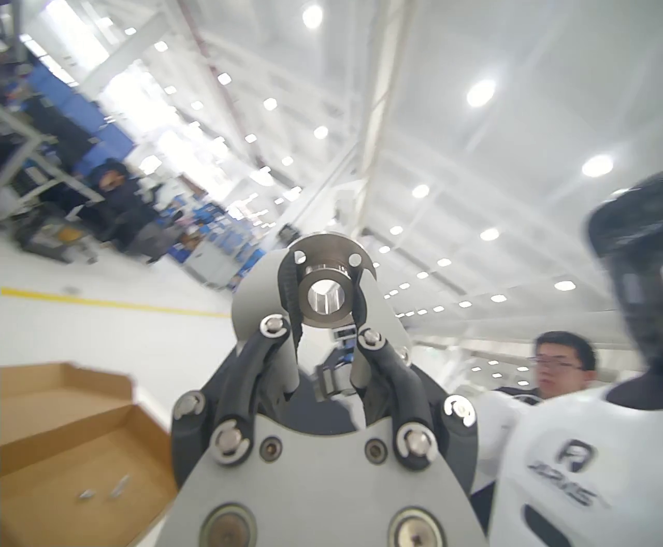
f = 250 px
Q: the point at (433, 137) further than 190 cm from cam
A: yes
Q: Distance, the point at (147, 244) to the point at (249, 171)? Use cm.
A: approximately 376 cm
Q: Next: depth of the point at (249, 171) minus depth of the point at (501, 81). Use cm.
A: approximately 423 cm
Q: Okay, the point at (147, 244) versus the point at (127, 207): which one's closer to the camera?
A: the point at (127, 207)
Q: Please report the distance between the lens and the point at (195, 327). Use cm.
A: approximately 343 cm
